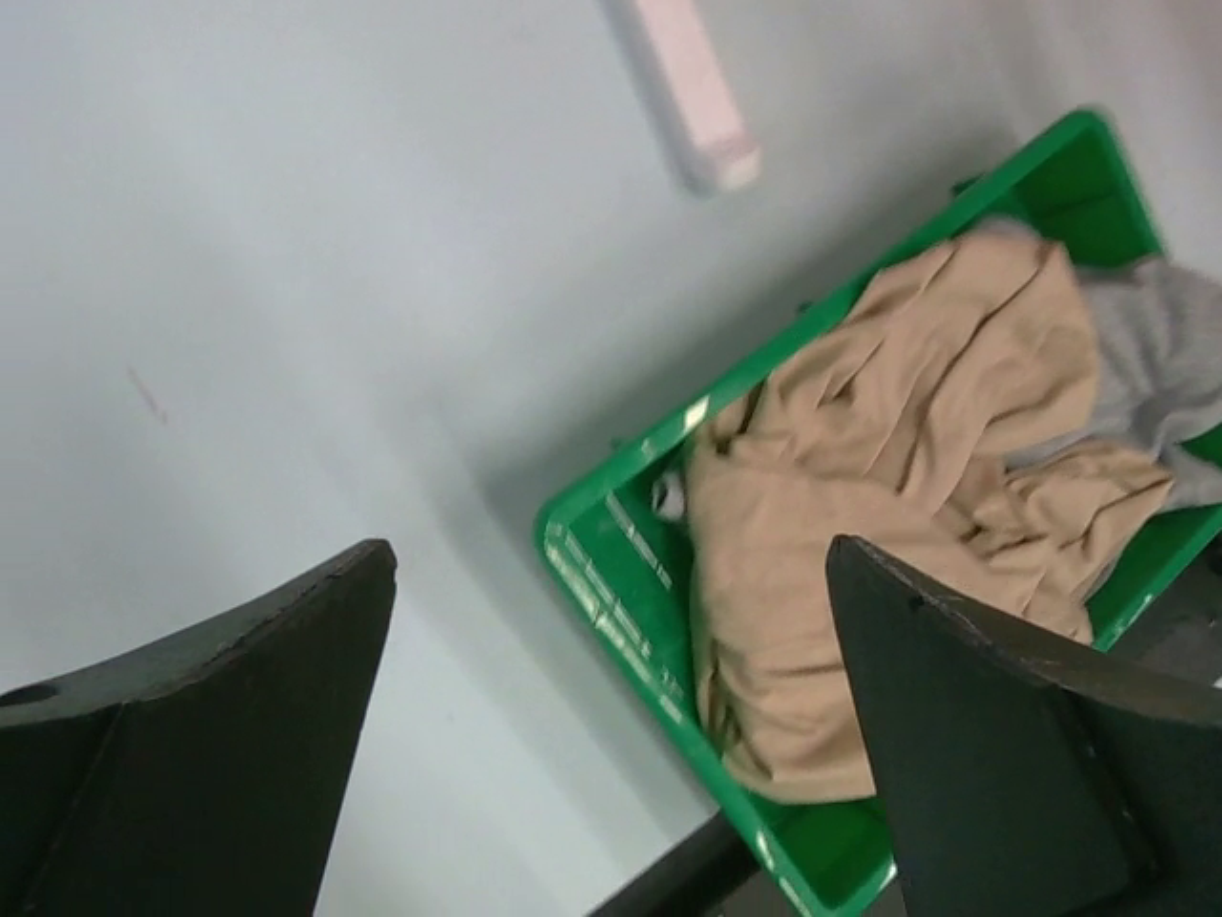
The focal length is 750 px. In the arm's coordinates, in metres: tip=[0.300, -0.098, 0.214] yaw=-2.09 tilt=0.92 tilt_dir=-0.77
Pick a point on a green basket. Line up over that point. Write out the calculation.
Green basket: at (621, 562)
Going straight down, the gripper lands at: (477, 504)
Offset right in the image ≈ 0.070 m
Offset up in the image ≈ -0.029 m
Image right, in the arm's axes = (cos(yaw), sin(yaw)) = (cos(-2.09), sin(-2.09)) = (-0.496, -0.868)
Image up, in the arm's axes = (-sin(yaw), cos(yaw)) = (0.868, -0.496)
Move = offset right · image right + offset up · image up = 0.070 · (-0.496, -0.868) + (-0.029) · (0.868, -0.496) = (-0.060, -0.046) m
Goal = tip + move = (0.300, -0.098) + (-0.060, -0.046) = (0.240, -0.144) m
Distance to move = √((-0.060)² + (-0.046)²) = 0.076 m
Lined up to begin with (within 0.02 m)? 0.076 ≥ 0.02, so no
